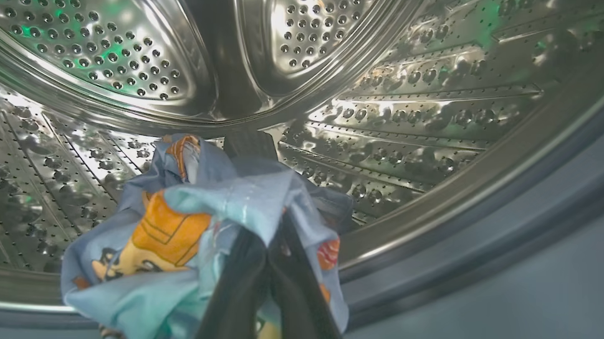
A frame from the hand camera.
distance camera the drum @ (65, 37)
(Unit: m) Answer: around 0.294 metres
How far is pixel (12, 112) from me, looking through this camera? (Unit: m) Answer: around 0.268 metres
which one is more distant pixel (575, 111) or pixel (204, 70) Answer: pixel (204, 70)
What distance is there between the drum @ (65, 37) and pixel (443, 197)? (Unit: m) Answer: around 0.382 metres
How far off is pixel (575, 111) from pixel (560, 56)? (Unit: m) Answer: around 0.132 metres
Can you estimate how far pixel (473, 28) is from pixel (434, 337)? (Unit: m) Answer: around 0.262 metres
